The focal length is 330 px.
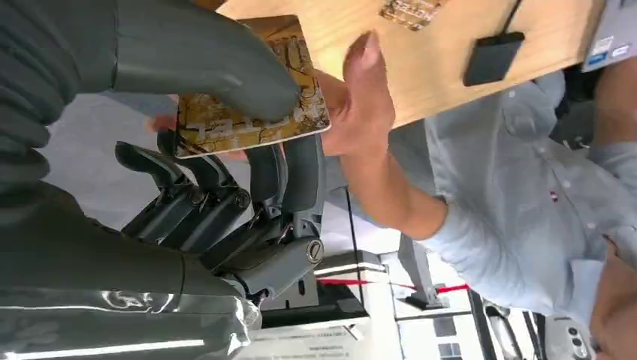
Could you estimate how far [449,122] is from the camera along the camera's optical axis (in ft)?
1.977

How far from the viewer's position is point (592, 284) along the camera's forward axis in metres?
0.455

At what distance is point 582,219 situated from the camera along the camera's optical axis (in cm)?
48.7

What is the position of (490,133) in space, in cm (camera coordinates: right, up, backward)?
(29.9, 8.6, -56.5)

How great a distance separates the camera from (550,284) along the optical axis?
47.3 centimetres

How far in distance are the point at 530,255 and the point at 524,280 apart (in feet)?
0.124

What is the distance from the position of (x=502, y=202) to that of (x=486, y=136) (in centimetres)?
12.2

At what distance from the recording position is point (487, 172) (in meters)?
0.535

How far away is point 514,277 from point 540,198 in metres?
0.132

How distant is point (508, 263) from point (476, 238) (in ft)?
0.247

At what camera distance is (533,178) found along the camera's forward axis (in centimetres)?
52.3

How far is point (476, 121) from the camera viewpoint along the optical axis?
585 millimetres

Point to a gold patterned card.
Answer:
(215, 124)

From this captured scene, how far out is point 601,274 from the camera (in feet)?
1.476

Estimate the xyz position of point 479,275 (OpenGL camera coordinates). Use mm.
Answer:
(234, -136, -471)
